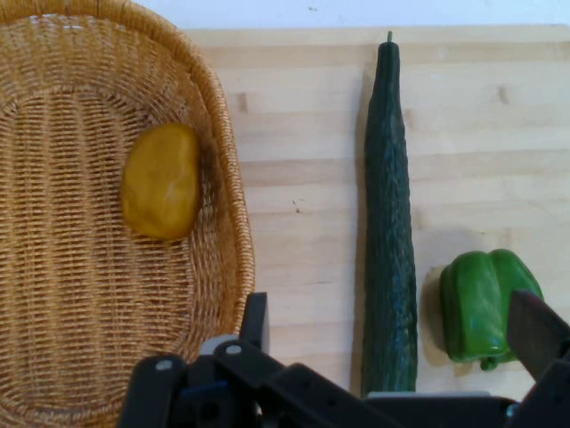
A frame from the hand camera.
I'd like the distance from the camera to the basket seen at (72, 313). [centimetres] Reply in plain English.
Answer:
Maybe 40.9 centimeters.
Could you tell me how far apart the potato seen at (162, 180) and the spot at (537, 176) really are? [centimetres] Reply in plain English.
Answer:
~33.3 centimeters
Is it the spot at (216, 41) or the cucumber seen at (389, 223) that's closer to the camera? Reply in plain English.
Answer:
the cucumber seen at (389, 223)
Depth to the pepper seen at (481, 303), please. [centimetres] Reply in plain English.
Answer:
39.1 centimeters.
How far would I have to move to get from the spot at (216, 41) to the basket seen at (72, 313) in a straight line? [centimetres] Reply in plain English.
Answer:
About 27.8 centimeters apart.
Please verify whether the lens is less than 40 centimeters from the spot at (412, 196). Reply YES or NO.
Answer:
NO
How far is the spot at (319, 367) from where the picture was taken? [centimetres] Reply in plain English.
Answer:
The spot at (319, 367) sits about 41.6 centimeters away.
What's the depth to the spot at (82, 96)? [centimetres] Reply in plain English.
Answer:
Depth: 47.1 centimeters.
